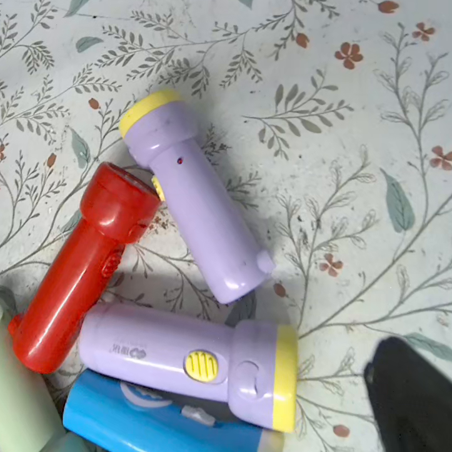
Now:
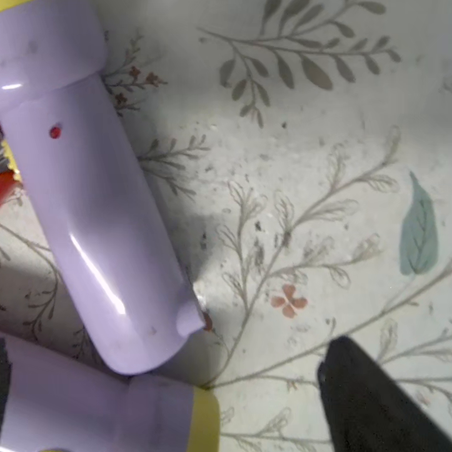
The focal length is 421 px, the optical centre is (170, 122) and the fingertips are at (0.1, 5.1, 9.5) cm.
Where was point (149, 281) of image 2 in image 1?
[237, 238]
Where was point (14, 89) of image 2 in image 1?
[157, 147]
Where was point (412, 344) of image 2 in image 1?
[421, 280]
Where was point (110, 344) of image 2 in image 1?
[220, 275]
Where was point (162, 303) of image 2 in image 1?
[247, 250]
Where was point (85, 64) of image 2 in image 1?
[191, 130]
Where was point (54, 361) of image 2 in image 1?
[189, 318]
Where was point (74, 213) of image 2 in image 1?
[192, 204]
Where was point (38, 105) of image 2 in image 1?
[170, 151]
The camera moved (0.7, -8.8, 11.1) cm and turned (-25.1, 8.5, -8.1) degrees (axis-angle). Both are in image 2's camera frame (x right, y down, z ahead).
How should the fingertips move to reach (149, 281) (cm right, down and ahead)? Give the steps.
Match in image 1: (237, 238)
Lens distortion: small
Corrected for the turn = (237, 238) rotated by (25.1, -8.5, 8.1) degrees = (169, 54)
Disparity in y = 54 - 281 = -227 px
Pixels from centre = 54 - 122 = -68 px
Depth = (focal length * move down - pixels from centre * move ahead) / disparity = (421 * (-8.8) - (-68) * 11.1) / (-227) = (-3704.8 - (-754.8)) / (-227) = -2950 / (-227) = 13.0 cm
Right of the camera ≈ -0.6 cm
Down from the camera ≈ 4.6 cm
Offset = (right, down, depth) - fingertips = (-0.6, 4.6, 13.0) - (0.1, 5.1, 9.5) = (-0.7, -0.5, 3.5) cm
Between the fingers? no
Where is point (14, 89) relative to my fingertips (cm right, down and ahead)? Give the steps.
Match in image 1: (157, 147)
Lens distortion: small
Corrected for the turn = (157, 147) rotated by (25.1, -8.5, 8.1) degrees = (100, -54)
Disparity in y = -54 - 89 = -143 px
Pixels from centre = -54 - 122 = -176 px
Depth = (focal length * move down - pixels from centre * move ahead) / disparity = (421 * (-8.8) - (-176) * 11.1) / (-143) = (-3704.8 - (-1953.6)) / (-143) = -1751.2 / (-143) = 12.2 cm
Right of the camera = (x - centre x) * depth / focal length = (14 - 170) * 12.2 / 421 = -4.5 cm
Down from the camera = (y - centre y) * depth / focal length = (89 - 122) * 12.2 / 421 = -1.0 cm
Offset = (right, down, depth) - fingertips = (-4.5, -1.0, 12.2) - (0.1, 5.1, 9.5) = (-4.6, -6.1, 2.7) cm
Between the fingers? no
